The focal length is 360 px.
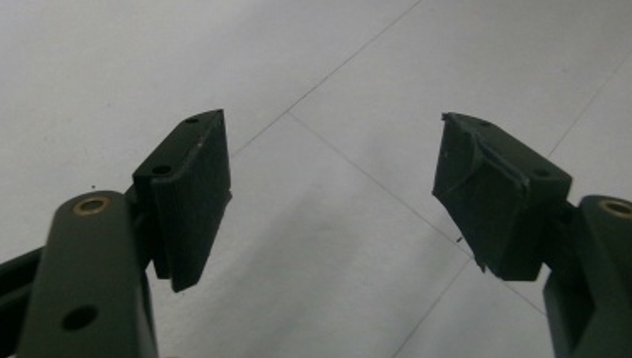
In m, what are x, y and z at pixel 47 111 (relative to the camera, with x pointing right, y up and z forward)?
(-0.124, 0.031, 0.163)

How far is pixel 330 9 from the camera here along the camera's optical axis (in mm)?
186

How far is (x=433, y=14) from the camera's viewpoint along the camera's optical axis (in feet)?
0.592

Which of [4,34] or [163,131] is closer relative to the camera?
[163,131]

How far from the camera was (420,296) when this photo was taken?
12.1cm

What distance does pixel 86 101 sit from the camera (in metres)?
0.165

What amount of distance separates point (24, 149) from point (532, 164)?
18.9cm

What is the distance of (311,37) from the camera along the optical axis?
0.583 feet

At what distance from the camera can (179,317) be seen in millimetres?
121

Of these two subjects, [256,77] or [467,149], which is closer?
[467,149]

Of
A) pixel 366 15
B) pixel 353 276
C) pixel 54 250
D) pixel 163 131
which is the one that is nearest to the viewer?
pixel 54 250

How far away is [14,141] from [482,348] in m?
0.201

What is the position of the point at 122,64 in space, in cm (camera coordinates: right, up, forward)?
(-9.5, 5.6, 17.5)

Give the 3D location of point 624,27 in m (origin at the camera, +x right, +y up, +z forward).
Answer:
(0.144, 0.071, 0.170)

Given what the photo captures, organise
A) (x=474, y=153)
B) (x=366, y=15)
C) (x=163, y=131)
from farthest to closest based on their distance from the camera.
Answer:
(x=366, y=15) → (x=163, y=131) → (x=474, y=153)

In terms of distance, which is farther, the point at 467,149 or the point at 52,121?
the point at 52,121

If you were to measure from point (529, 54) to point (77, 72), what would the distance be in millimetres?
214

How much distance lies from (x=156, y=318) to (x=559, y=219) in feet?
0.391

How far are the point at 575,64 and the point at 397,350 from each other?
0.146 metres

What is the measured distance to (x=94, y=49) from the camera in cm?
18.0

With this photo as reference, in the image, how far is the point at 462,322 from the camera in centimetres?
11.7

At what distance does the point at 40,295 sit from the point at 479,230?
8.8 cm

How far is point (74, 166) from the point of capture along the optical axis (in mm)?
149
